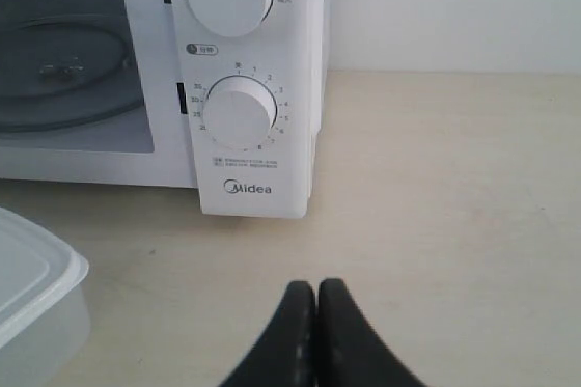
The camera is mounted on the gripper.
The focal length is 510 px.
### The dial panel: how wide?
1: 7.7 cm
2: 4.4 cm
2

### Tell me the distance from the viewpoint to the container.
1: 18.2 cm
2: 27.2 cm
2

